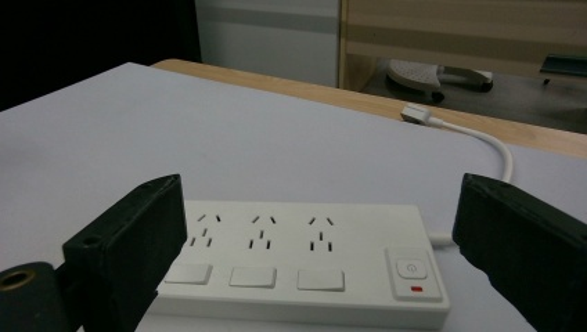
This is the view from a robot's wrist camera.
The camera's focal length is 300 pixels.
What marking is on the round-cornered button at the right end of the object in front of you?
A power symbol

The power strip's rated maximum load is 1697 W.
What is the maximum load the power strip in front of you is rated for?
1697 W

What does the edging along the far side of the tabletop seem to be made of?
It seems to be made of light-coloured wood.

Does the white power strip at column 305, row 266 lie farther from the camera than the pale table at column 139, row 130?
No.

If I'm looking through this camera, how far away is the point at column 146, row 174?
0.326 metres.

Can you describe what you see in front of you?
A white power strip with switches and a cord lies on a pale tabletop between two dark gripper fingers, with part of a room's floor and furniture visible behind.

